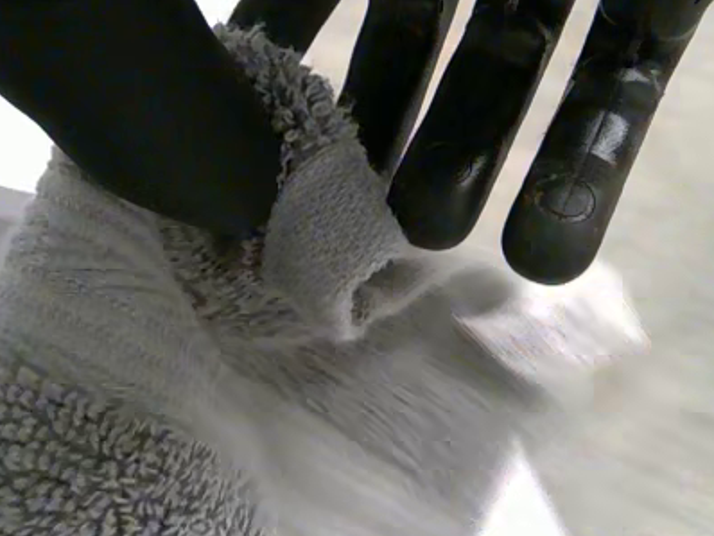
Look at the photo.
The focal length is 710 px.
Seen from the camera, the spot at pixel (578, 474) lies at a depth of sixty centimetres.
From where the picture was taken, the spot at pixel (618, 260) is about sixty centimetres away.
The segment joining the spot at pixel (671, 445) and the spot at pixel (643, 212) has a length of nineteen centimetres.
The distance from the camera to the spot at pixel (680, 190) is fifty-eight centimetres.
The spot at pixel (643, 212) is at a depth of sixty centimetres.
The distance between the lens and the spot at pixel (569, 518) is fifty-three centimetres.
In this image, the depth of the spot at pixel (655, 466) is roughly fifty-nine centimetres.
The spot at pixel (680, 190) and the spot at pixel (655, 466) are twenty-three centimetres apart.
